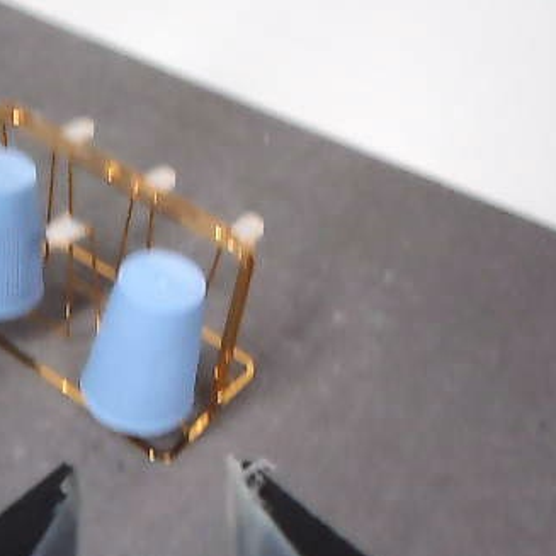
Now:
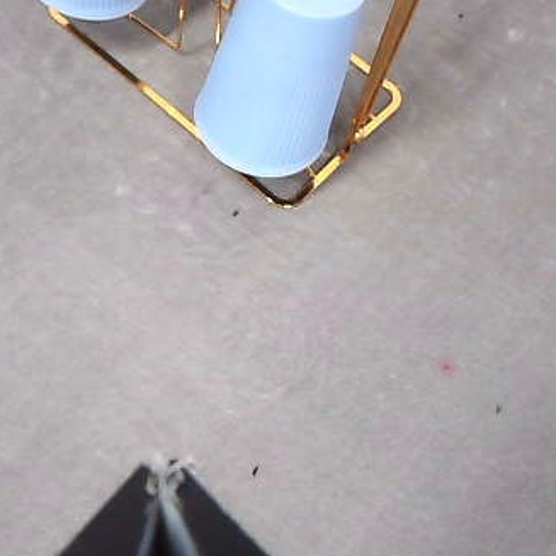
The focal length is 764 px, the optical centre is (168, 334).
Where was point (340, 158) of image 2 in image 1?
[208, 417]
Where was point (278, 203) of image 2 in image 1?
[157, 457]
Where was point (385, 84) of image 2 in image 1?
[236, 358]
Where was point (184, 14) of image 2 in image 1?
[70, 310]
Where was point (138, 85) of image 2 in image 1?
[33, 367]
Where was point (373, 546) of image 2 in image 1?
out of view
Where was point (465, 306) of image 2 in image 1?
hidden
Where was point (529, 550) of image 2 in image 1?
out of view
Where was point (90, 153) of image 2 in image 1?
out of view
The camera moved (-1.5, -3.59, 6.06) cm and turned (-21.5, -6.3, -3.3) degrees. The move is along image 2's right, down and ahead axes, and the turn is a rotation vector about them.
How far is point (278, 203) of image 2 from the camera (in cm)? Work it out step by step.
Match in image 1: (157, 457)
Lens distortion: small
With the camera's turn undone = (157, 457) rotated by (21.5, 6.3, 3.3) degrees = (244, 168)
Disparity in y = 168 - 203 = -35 px
Pixels from centre = 168 - 334 = -166 px
Depth = (focal length × move down - pixels from centre × move ahead) / disparity = (764 × (-3.59) - (-166) × 6.06) / (-35) = (-2742.76 - (-1005.96)) / (-35) = -1736.8 / (-35) = 49.6 cm
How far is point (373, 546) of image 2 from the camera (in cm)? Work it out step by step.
Match in image 1: out of view, so can't triangulate
Depth by eye ≈ 41.6 cm
